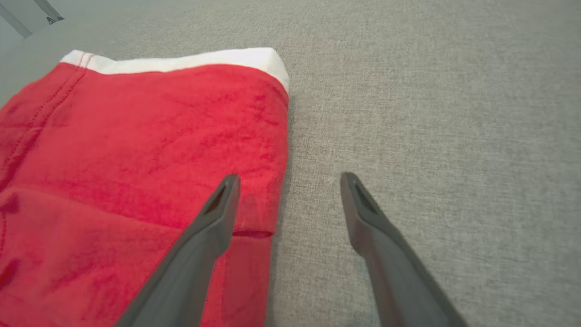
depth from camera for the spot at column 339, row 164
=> 5.7 inches
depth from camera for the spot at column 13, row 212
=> 5.7 inches
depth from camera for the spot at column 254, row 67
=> 6.1 inches
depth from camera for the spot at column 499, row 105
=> 5.6 inches
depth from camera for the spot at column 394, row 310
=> 2.4 inches
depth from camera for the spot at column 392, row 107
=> 6.1 inches
